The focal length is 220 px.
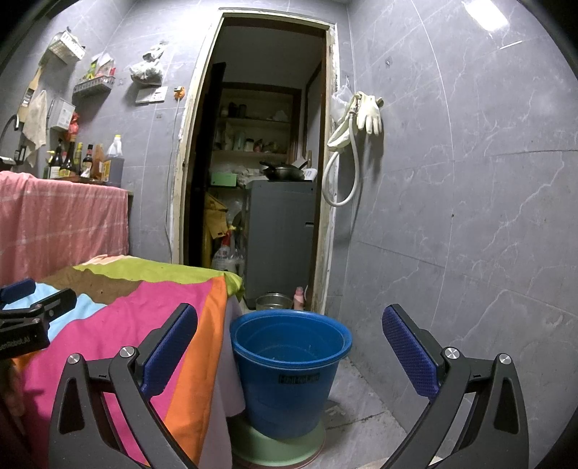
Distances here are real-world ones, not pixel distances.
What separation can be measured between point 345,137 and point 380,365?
945 mm

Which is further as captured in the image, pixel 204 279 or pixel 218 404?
pixel 204 279

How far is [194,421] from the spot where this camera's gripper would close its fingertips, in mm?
173

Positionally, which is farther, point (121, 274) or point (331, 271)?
point (331, 271)

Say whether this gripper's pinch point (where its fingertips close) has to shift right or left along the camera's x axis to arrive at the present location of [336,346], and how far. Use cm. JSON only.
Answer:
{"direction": "right", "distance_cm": 11.4}

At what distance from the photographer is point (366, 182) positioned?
914 millimetres

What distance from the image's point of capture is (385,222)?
77.7 cm

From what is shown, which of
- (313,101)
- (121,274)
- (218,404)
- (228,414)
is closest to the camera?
(218,404)

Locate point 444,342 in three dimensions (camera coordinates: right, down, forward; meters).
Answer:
(0.423, 0.274, 0.438)

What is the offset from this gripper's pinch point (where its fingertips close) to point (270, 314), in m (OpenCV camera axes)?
(-0.044, 0.157, 0.432)

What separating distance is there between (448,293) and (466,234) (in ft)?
0.534

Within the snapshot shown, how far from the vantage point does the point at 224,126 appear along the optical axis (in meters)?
2.015

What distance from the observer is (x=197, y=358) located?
23.6cm

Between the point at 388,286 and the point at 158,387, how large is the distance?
31.54 inches

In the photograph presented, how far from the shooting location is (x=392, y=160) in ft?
2.366

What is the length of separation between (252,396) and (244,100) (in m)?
2.514

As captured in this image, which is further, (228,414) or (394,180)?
(394,180)

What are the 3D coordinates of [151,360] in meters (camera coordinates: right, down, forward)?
(-0.051, 0.046, 0.063)

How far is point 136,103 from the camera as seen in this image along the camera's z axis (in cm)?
75.4

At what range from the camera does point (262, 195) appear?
4.326 ft

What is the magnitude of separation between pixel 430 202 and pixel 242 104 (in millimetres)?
2204

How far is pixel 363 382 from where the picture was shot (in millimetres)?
764

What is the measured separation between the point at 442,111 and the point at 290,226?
1080 mm

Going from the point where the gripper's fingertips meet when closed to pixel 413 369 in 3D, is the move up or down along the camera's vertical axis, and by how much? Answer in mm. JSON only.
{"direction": "down", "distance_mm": 20}

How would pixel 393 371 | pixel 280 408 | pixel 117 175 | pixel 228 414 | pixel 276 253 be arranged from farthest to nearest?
pixel 276 253 > pixel 117 175 > pixel 393 371 > pixel 280 408 > pixel 228 414

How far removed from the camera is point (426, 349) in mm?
69

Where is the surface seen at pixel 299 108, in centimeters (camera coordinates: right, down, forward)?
(13.6, -140.9, 207.0)
